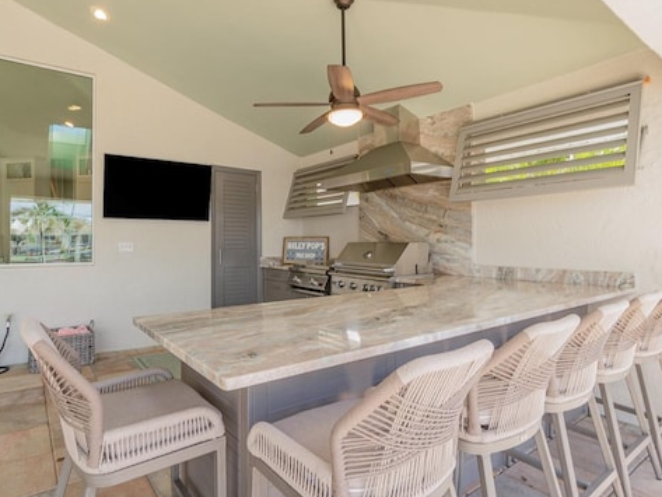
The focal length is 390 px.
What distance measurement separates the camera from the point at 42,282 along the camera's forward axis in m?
3.71

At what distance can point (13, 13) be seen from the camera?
348cm

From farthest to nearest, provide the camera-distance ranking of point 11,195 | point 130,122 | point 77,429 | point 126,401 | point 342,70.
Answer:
point 130,122 → point 11,195 → point 342,70 → point 126,401 → point 77,429

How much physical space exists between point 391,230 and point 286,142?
2.00 metres

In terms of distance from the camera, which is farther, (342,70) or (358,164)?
(358,164)

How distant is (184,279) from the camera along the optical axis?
466 centimetres

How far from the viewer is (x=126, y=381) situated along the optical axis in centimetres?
160

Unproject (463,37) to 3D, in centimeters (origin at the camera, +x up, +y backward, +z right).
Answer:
(150, -280, 92)

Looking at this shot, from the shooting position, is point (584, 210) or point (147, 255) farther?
point (147, 255)

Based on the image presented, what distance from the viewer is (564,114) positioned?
3.01 m

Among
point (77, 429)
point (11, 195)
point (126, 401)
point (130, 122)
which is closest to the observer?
point (77, 429)

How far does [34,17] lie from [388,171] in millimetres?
3852

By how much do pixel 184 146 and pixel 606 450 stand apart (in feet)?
15.1

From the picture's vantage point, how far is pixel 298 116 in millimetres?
4533

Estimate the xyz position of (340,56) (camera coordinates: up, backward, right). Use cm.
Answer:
(165, -331, 7)

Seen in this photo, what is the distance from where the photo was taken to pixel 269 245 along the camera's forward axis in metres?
5.48

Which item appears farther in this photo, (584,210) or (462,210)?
(462,210)

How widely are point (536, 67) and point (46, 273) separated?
15.6 feet

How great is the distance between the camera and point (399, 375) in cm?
87

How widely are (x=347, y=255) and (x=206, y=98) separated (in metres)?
2.53

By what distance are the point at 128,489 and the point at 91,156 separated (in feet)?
11.1

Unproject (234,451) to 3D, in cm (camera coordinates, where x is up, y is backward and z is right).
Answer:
(-71, -137, -34)

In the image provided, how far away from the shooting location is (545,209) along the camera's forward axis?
10.8 ft
